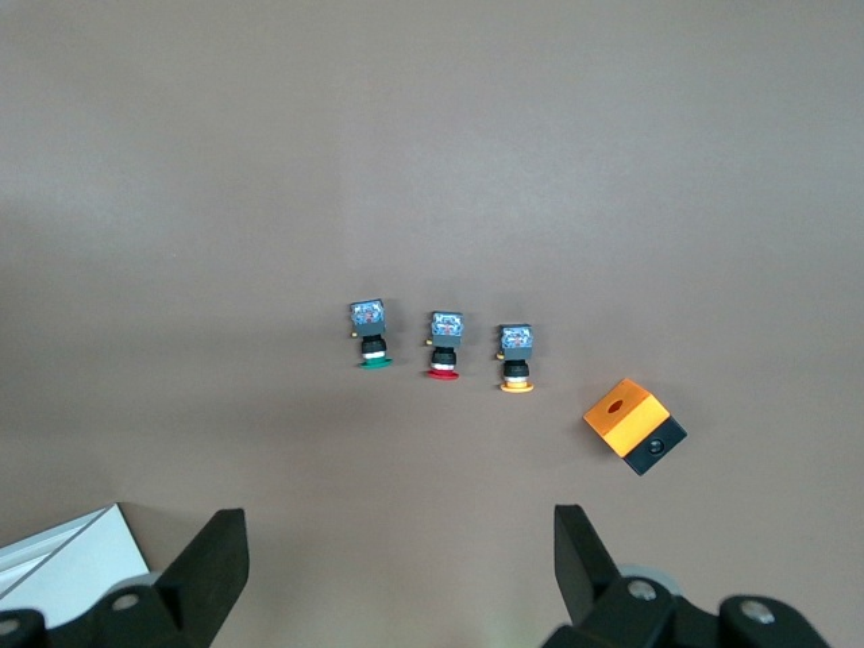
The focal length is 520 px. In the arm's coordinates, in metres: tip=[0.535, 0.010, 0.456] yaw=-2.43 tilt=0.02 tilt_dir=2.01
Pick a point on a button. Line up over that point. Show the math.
Button: pixel (367, 331)
Where the gripper would land: (424, 325)
Gap right in the picture ≈ -0.063 m
Gap up in the picture ≈ -0.003 m
Picture right, in the arm's axes = (cos(yaw), sin(yaw)) = (cos(-2.43), sin(-2.43)) = (-0.757, -0.653)
Picture up, in the arm's axes = (-sin(yaw), cos(yaw)) = (0.653, -0.757)
Move = gap right × picture right + gap up × picture up = -0.063 × (-0.757, -0.653) + (-0.003) × (0.653, -0.757) = (0.046, 0.043) m
New position = tip + move = (0.535, 0.010) + (0.046, 0.043) = (0.581, 0.053) m
Distance to move = √(0.046² + 0.043²) = 0.063 m
Lined up before the move (within 0.02 m)? 0.063 ≥ 0.02, so no
